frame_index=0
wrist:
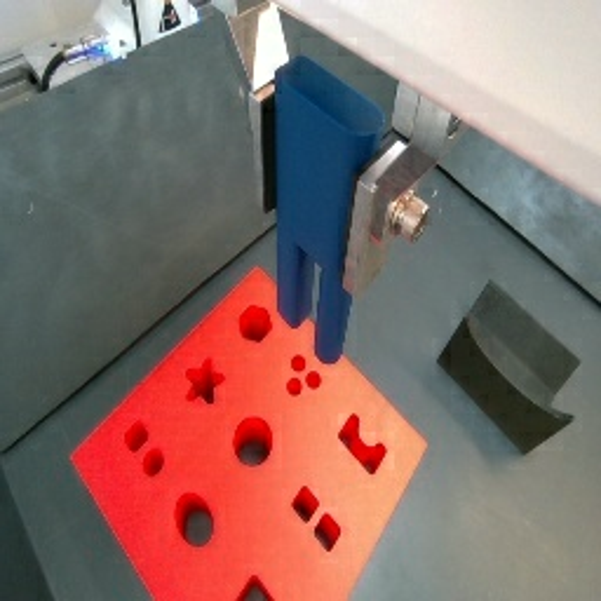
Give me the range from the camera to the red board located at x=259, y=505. 31.2 cm
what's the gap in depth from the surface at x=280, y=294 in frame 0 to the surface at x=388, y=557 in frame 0 16.6 cm
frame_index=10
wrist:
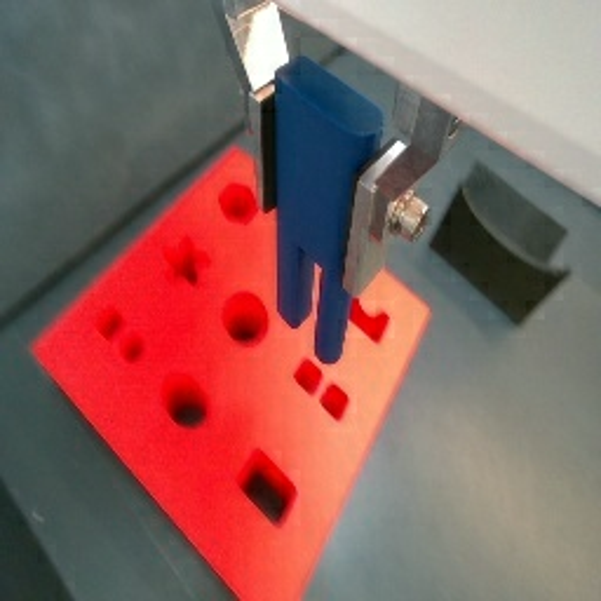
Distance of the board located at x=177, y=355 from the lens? 28.1 cm
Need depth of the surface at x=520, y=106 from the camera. 6.1 cm
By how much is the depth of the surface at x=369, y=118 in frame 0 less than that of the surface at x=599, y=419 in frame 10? 25.2 cm
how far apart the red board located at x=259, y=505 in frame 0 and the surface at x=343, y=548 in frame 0 7.5 cm
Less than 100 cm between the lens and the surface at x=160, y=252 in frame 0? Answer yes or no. Yes
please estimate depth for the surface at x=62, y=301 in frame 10 34.0 cm
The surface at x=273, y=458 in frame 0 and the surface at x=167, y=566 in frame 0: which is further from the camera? The surface at x=273, y=458 in frame 0
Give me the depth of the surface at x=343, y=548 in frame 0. 30.3 cm
